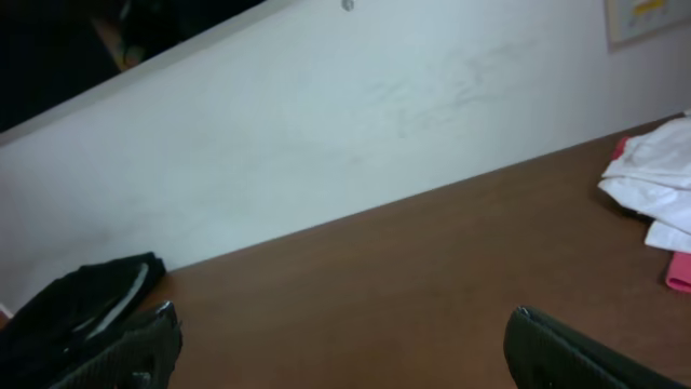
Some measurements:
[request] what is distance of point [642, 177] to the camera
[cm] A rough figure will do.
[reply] 39 cm.
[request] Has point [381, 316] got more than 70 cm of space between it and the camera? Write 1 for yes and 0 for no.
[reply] 0
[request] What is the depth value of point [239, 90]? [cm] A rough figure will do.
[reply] Point [239, 90] sits about 60 cm away.
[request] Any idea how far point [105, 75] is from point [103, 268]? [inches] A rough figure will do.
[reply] That's roughly 16 in.
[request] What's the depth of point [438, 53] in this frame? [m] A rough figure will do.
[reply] Somewhere near 0.55 m.
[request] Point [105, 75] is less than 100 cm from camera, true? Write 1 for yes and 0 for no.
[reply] 1
